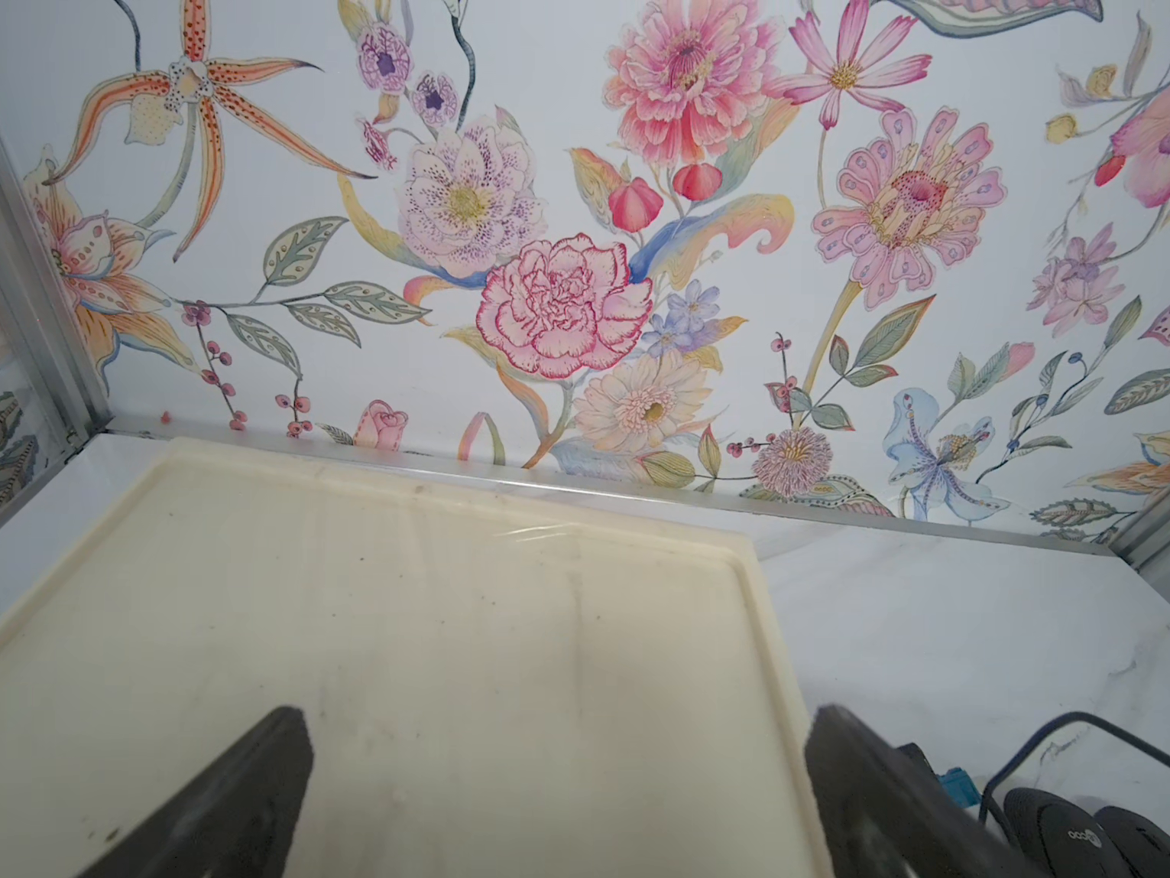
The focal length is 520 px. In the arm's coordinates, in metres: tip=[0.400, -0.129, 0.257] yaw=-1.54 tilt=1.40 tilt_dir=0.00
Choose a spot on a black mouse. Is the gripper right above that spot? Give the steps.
Black mouse: at (1061, 839)
Going straight down, the gripper lands: below the picture
Error right in the picture: about 0.357 m
Error up in the picture: about 0.073 m
Picture right, in the arm's axes = (cos(yaw), sin(yaw)) = (cos(-1.54), sin(-1.54)) = (0.031, -1.000)
Picture up, in the arm's axes = (-sin(yaw), cos(yaw)) = (1.000, 0.031)
Move = error right * picture right + error up * picture up = 0.357 * (0.031, -1.000) + 0.073 * (1.000, 0.031) = (0.084, -0.355) m
Goal = tip + move = (0.400, -0.129) + (0.084, -0.355) = (0.484, -0.484) m
Distance to move = sqrt(0.084^2 + (-0.355)^2) = 0.365 m
Lined up (within 0.02 m)? 0.365 >= 0.02, so no
